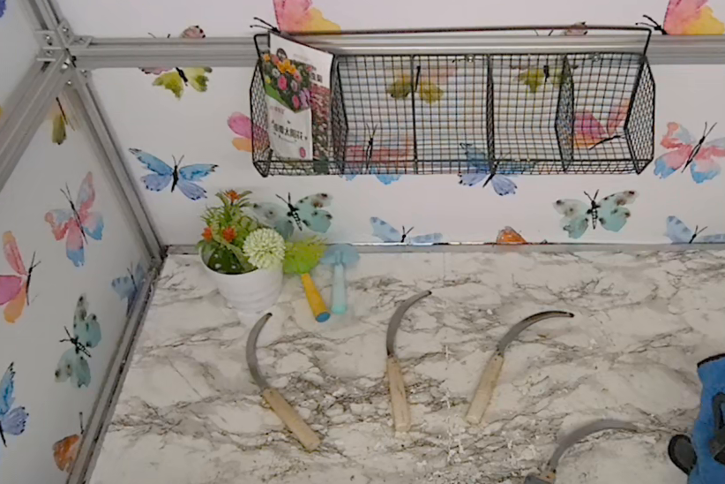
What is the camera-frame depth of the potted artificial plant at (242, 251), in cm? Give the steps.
Real span: about 19.2 cm
Opposite edges: (216, 197), (269, 305)
Apparent span = sqrt((269 - 216)^2 + (305 - 197)^2) = 120 px
Focal length: about 660 px
Depth = focal length * real span / apparent span = 660 * 19.2 / 120 = 105.6 cm
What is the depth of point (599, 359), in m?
1.08
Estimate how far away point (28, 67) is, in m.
0.91
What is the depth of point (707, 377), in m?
0.83
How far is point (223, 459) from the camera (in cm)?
96.9
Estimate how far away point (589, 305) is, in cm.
115.2
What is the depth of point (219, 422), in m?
1.00
